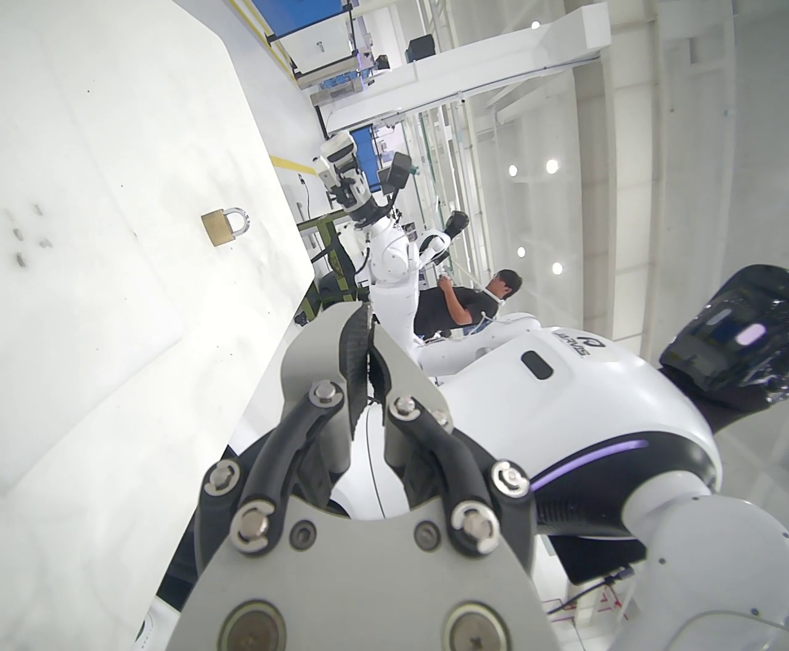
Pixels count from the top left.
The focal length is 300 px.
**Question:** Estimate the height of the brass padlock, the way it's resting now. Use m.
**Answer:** It stands 0.030 m high.

